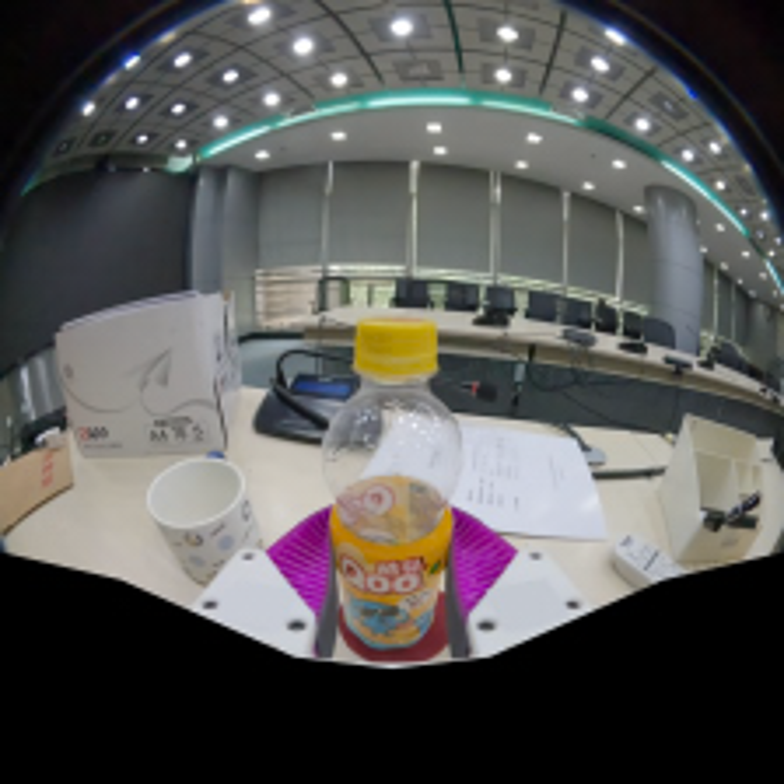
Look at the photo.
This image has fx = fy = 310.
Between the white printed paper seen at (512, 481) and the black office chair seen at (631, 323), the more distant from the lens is the black office chair.
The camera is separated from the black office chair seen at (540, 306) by 4286mm.
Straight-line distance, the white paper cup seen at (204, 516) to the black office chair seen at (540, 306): 4982mm.
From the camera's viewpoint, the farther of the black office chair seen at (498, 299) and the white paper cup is the black office chair.
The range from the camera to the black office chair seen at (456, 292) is 4461mm.
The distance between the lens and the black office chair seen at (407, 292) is 4453mm.
